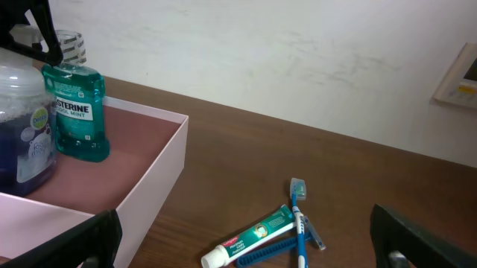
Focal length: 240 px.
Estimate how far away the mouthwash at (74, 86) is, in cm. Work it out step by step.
True span ≈ 17.5 cm
Endpoints: (64, 31), (89, 161)
Apparent span = √((89 - 64)² + (161 - 31)²) = 132 px
Depth = focal length · true span / apparent span = 240 · 17.5 / 132 = 31.8 cm
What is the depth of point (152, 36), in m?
0.59
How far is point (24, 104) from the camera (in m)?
0.24
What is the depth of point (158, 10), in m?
0.56
